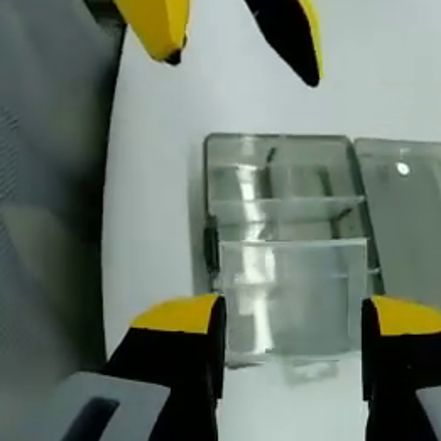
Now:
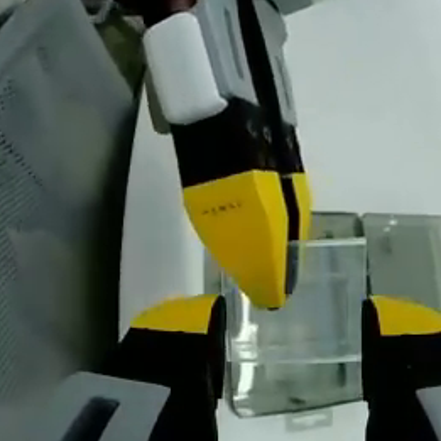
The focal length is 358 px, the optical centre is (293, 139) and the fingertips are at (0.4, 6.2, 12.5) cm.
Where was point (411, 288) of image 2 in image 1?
[415, 219]
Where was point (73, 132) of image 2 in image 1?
[53, 84]
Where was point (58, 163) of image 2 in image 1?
[38, 113]
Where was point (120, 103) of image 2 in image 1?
[101, 60]
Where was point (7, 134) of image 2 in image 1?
out of view
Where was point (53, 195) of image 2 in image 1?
[34, 146]
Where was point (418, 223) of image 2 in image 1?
[417, 152]
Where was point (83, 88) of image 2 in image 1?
[62, 41]
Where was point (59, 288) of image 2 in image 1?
[42, 245]
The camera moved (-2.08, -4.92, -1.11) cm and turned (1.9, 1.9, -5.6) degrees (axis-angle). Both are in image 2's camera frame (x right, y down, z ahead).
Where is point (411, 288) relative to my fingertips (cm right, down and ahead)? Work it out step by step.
Match in image 1: (415, 219)
Lens distortion: too large to triangulate
Estimated depth ~ 30.5 cm
Right of the camera ~ 11.2 cm
Down from the camera ~ 14.1 cm
From the fingertips = (right, down, depth) - fingertips = (11.2, 14.1, 30.5) - (0.4, 6.2, 12.5) = (10.8, 7.9, 18.0) cm
Between the fingers? no
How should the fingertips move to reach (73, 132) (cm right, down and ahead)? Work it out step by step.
Match in image 1: (53, 84)
Lens distortion: too large to triangulate
Estimated depth ~ 24.4 cm
Right of the camera ~ -17.3 cm
Down from the camera ~ -0.6 cm
From the fingertips = (right, down, depth) - fingertips = (-17.3, -0.6, 24.4) - (0.4, 6.2, 12.5) = (-17.7, -6.8, 11.9) cm
Between the fingers? no
